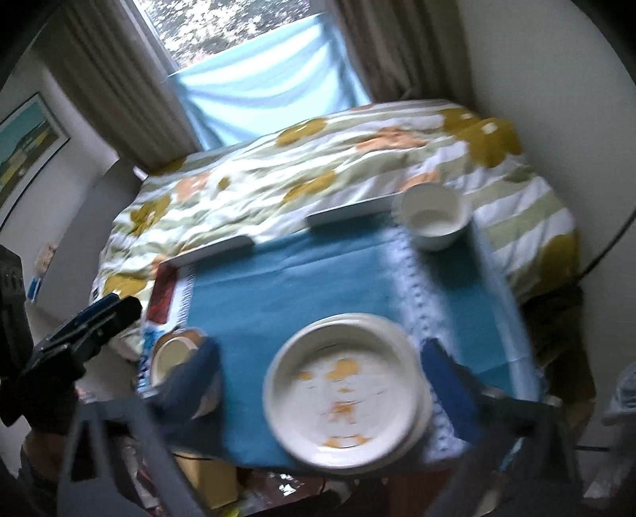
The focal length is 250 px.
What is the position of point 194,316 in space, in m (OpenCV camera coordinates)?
(-0.245, 0.091, 0.434)

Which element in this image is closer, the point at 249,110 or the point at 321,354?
the point at 321,354

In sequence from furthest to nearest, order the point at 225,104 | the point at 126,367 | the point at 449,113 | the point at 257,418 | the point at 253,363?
1. the point at 225,104
2. the point at 126,367
3. the point at 449,113
4. the point at 253,363
5. the point at 257,418

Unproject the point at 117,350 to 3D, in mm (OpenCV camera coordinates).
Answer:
(-825, 327, 701)

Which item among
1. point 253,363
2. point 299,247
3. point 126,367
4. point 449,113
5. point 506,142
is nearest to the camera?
point 253,363

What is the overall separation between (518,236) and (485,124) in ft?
1.389

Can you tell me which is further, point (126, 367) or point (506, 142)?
point (126, 367)

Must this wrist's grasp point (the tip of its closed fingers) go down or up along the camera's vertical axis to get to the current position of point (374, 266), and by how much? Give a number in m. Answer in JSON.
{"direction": "up", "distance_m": 0.043}

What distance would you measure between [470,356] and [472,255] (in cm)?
15.9

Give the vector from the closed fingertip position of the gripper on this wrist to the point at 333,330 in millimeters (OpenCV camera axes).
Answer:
(18, 37, 163)

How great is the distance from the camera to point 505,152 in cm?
54.2

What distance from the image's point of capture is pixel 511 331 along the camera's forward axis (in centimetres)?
24.4

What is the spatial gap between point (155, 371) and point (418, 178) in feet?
2.713

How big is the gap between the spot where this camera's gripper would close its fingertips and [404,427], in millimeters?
169

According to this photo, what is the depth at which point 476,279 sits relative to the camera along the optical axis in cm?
30.4

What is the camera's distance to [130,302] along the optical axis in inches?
5.34

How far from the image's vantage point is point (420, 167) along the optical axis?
69.5 centimetres

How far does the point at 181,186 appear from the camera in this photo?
43.81 inches

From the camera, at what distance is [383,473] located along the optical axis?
0.693 ft

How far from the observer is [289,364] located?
292 millimetres

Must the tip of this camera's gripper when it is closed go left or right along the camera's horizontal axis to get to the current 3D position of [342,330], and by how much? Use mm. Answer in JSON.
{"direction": "right", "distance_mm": 28}

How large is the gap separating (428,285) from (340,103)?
1384mm

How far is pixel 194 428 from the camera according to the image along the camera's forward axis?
12.17 inches

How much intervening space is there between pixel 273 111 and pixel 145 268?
1141mm

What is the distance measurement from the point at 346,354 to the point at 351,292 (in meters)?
0.104

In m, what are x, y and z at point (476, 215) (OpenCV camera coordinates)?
(0.431, -0.151, 0.552)
